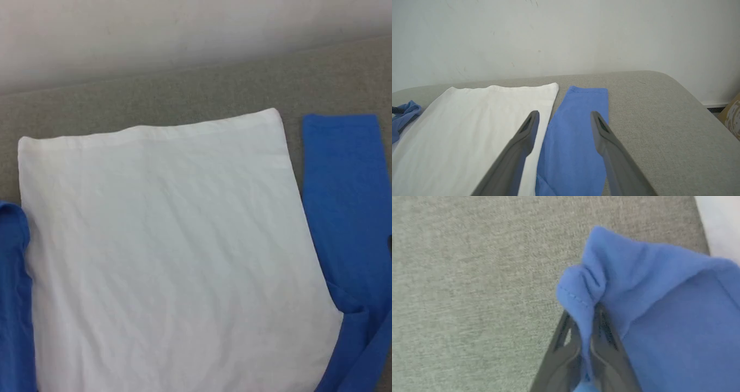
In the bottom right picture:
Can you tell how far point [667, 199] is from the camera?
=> Around 5.3 in
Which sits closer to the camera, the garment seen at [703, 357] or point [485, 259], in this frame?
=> The garment seen at [703, 357]
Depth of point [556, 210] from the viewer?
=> Around 5.8 in
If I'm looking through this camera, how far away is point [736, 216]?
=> Around 5.0 in
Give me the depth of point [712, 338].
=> Around 4.3 in
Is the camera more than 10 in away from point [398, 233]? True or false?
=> False
